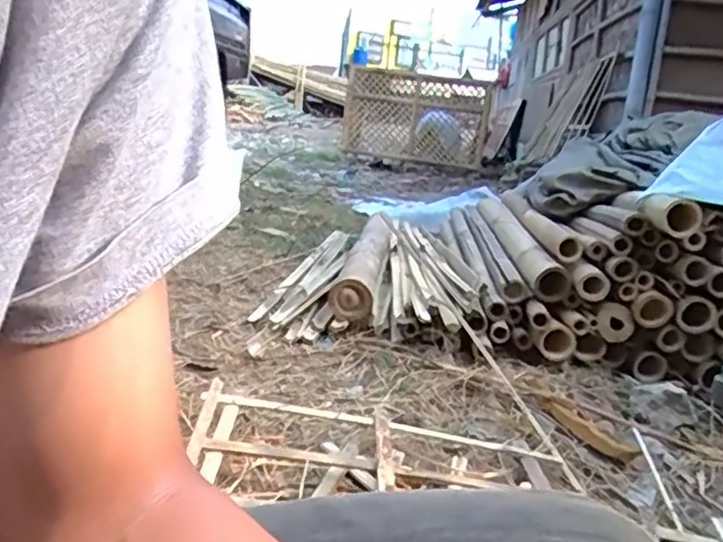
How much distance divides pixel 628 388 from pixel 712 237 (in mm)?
360

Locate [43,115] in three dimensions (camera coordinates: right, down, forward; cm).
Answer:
(-9.2, -4.5, 18.5)

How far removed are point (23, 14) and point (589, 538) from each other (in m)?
0.272

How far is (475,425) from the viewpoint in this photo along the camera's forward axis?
1042 millimetres

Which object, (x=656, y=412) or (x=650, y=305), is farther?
(x=650, y=305)

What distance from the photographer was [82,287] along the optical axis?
0.210 meters

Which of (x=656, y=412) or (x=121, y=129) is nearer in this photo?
(x=121, y=129)

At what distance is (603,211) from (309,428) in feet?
2.774

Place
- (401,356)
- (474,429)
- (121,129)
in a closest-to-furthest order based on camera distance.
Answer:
(121,129) < (474,429) < (401,356)

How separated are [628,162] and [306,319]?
0.869 meters

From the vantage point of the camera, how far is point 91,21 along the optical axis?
188mm

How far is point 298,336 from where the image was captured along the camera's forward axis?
124.7cm

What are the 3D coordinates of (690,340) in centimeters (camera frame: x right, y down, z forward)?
(67.5, 14.3, 131.2)

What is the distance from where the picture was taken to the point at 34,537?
0.235 metres

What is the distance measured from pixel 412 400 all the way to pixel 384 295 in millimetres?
484

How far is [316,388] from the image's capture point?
1072 millimetres

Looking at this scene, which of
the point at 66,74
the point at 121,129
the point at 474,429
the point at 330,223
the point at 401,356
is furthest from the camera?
the point at 330,223

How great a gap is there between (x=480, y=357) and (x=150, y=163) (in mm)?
1077

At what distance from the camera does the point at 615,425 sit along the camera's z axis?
1.039 meters

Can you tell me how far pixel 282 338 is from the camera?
3.981 ft

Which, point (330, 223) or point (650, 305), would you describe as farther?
point (330, 223)

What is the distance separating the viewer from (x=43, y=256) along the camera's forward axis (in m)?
0.205

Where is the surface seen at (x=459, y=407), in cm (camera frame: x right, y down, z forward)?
(16.7, 23.4, 109.4)
